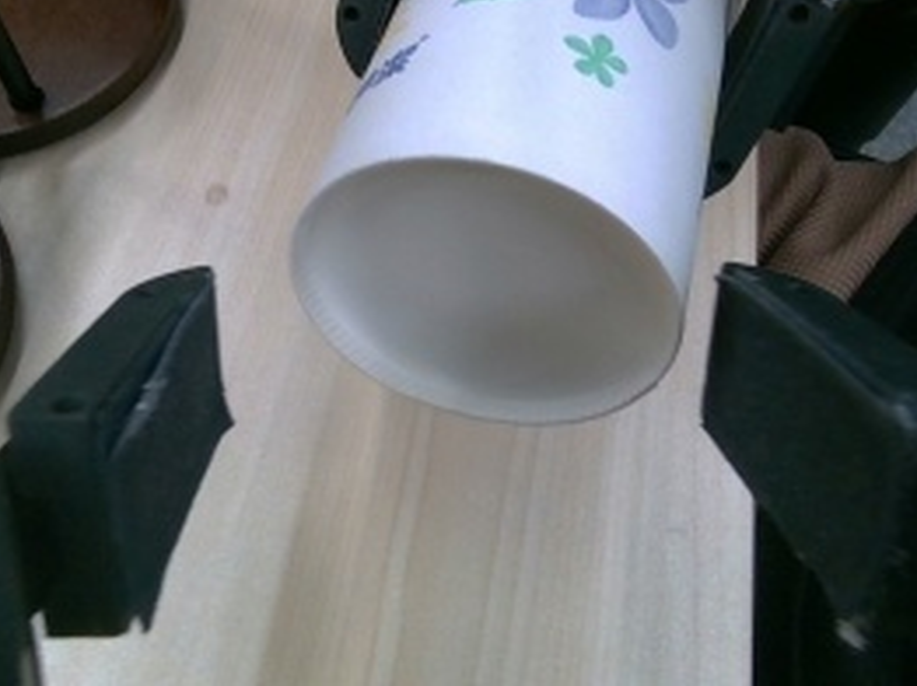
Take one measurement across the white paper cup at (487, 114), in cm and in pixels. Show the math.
Physical size ≈ 4.9 cm
Edges: (357, 90), (708, 155)
Apparent size = √((708 - 357)² + (155 - 90)²) = 357 px
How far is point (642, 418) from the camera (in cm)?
18.9
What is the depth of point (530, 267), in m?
0.100
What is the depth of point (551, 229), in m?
0.093
